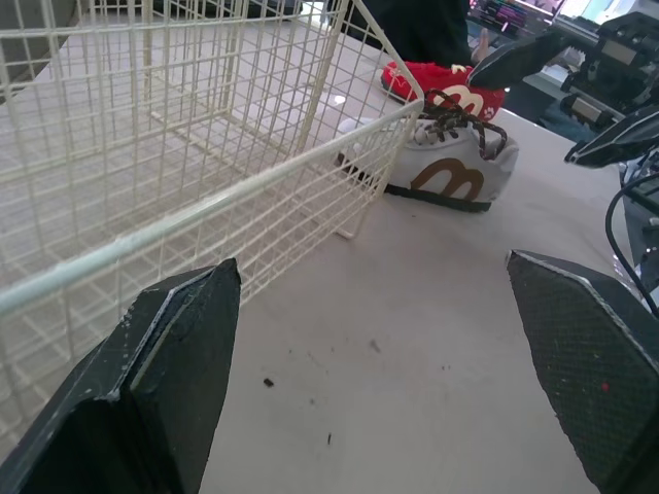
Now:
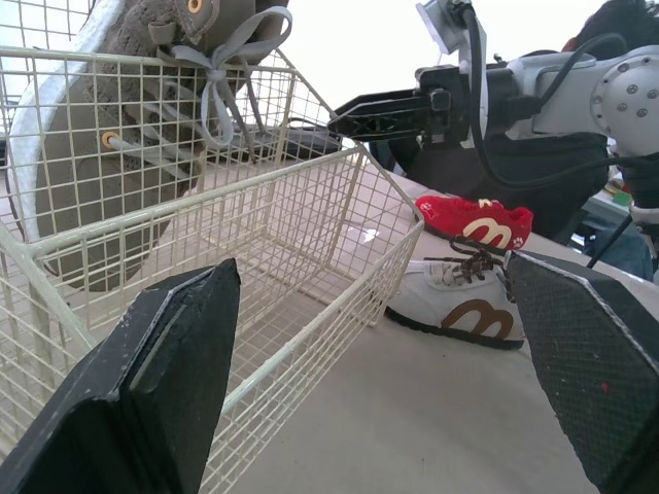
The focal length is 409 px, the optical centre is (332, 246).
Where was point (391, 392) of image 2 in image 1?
[360, 248]
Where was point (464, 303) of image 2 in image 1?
[436, 162]
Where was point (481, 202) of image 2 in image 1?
[454, 68]
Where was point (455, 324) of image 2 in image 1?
[425, 185]
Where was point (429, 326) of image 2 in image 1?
[399, 188]
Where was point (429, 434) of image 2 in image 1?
[399, 285]
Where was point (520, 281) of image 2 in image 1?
on the gripper
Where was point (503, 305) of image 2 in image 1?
[475, 163]
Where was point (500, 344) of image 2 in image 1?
[469, 206]
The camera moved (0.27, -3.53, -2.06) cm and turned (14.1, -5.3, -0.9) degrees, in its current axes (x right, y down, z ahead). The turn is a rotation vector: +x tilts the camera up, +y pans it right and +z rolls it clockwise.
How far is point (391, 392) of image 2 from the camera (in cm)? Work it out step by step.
In image 1: (360, 248)
Lens distortion: small
Without the rotation = (360, 248) rotated by (-14.1, 5.3, 0.9) degrees = (399, 352)
Parallax in y = 352 − 392 = -40 px
Pixels from centre = 352 − 246 = 106 px
Depth = (focal length × move down − pixels from centre × move ahead) / parallax = (409 × (-3.53) − 106 × (-2.06)) / (-40) = (-1443.77 − (-218.36)) / (-40) = -1225.41 / (-40) = 30.6 cm
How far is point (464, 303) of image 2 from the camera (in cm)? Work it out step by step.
In image 1: (436, 162)
Lens distortion: small
Without the rotation = (436, 162) rotated by (-14.1, 5.3, 0.9) degrees = (476, 265)
Parallax in y = 265 − 303 = -38 px
Pixels from centre = 265 − 246 = 19 px
Depth = (focal length × move down − pixels from centre × move ahead) / parallax = (409 × (-3.53) − 19 × (-2.06)) / (-38) = (-1443.77 − (-39.14)) / (-38) = -1404.63 / (-38) = 37.0 cm
